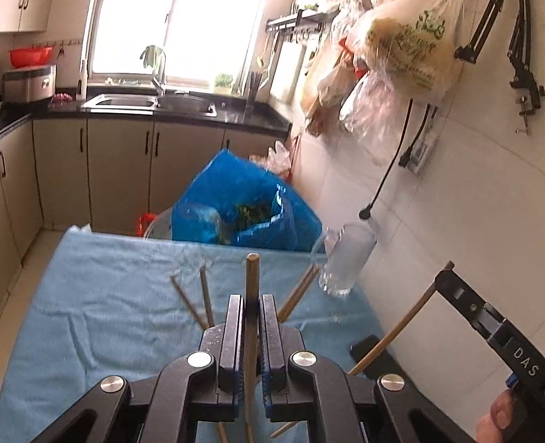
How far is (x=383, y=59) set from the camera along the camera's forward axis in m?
0.510

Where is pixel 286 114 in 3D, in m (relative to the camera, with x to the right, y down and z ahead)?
(0.087, -0.610, 1.537)

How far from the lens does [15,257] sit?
40.40 inches

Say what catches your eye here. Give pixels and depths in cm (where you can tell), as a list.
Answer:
- wooden chopstick [251, 271]
- blue cloth [106, 322]: 39.2 cm
- slanted chopstick [398, 327]
- blue bag [245, 211]: 94.1 cm

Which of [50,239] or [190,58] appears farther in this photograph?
[190,58]

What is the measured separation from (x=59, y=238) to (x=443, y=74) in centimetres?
196.0

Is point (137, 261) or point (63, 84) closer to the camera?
point (137, 261)

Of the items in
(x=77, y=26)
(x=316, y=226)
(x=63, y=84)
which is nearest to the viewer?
(x=316, y=226)

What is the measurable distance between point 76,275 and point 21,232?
1173 mm

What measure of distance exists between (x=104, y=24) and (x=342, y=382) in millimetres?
2223

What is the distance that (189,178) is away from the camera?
1.499 metres

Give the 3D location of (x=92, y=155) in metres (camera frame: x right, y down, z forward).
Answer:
(-0.948, -0.363, 1.265)

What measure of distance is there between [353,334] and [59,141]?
158.5 cm

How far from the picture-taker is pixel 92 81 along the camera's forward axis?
1529 mm

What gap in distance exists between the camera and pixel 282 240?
756mm

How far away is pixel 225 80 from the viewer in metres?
1.782

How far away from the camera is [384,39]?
0.474m

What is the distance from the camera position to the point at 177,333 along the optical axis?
0.428 meters
